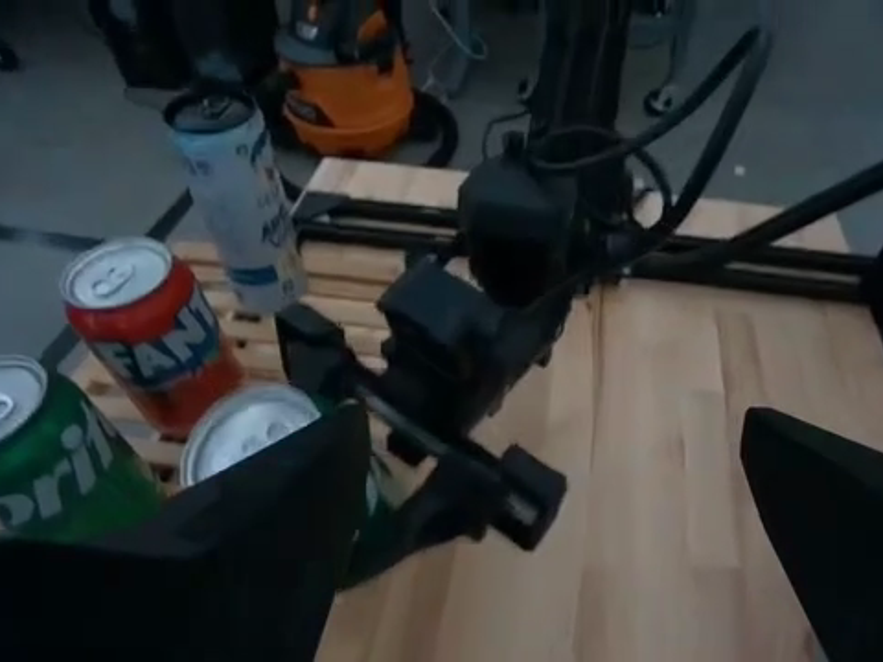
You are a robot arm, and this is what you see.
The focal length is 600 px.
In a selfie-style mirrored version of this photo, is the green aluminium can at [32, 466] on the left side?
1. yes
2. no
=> 2
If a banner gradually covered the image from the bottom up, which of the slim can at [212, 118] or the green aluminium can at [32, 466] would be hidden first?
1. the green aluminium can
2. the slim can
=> 1
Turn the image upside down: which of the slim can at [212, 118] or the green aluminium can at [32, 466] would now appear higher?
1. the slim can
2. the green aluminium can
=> 2
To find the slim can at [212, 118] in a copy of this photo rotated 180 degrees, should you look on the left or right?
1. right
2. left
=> 1
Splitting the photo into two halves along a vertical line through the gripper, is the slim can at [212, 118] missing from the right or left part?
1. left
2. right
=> 2
